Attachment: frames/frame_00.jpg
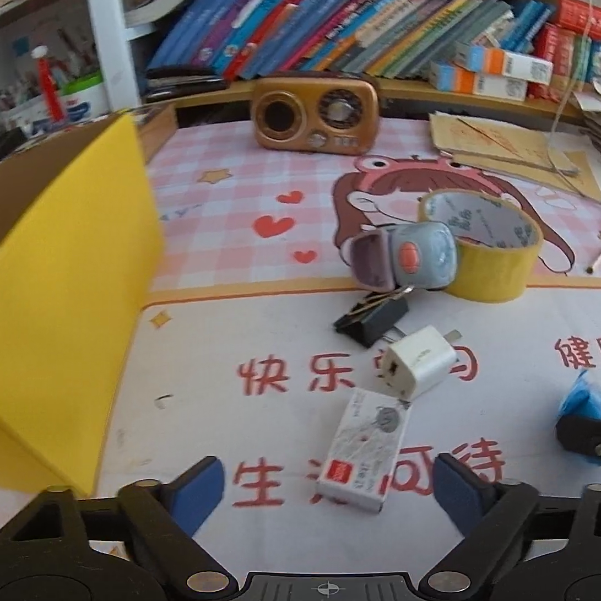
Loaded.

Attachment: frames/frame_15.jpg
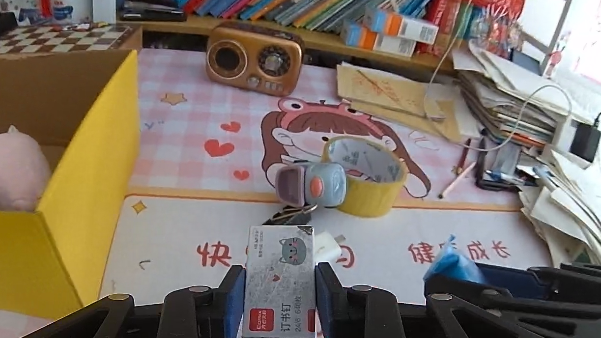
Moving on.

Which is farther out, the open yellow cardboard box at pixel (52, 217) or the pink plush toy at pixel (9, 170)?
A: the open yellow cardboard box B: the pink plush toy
B
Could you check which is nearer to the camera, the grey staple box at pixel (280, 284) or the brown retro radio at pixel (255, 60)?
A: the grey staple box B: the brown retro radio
A
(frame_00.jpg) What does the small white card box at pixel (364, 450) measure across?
30 millimeters
